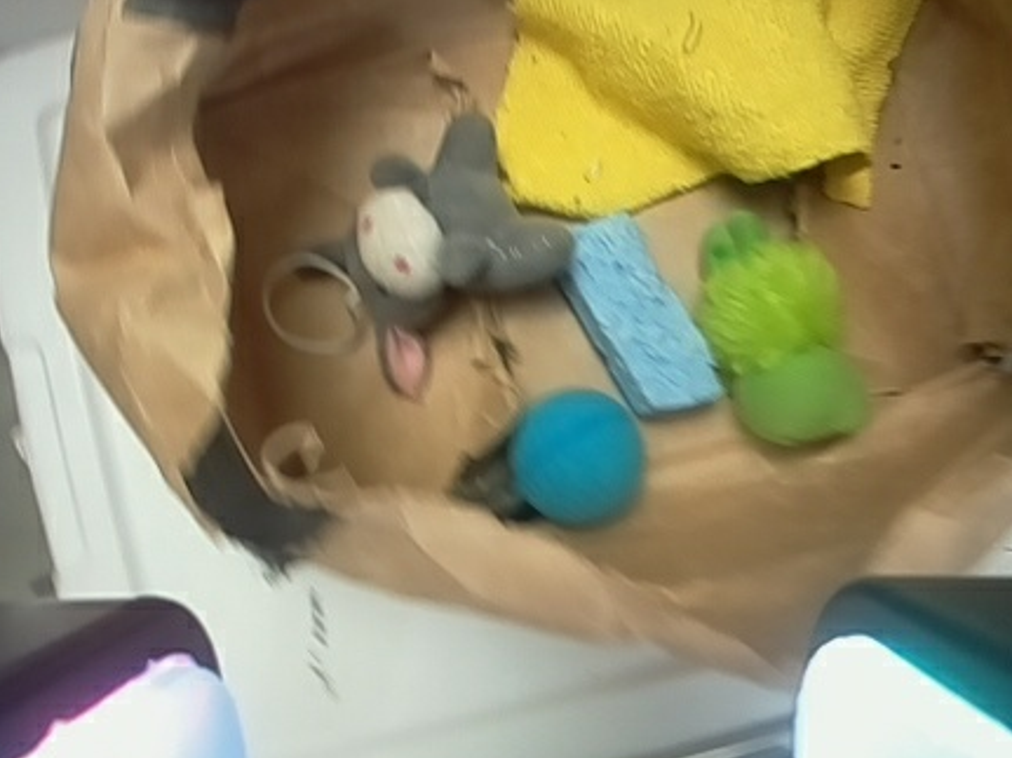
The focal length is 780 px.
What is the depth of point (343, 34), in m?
0.265
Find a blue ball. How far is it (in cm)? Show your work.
Pixel: (581, 456)
Endpoints: (508, 458), (644, 458)
Size in pixels = 644 − 508 = 136 px
True size ≈ 4.1 cm
Distance from the camera = focal length × true size / size in pixels = 780 × 4.1 / 136 = 23.5 cm
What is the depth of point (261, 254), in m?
0.264
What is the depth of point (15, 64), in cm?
27.6
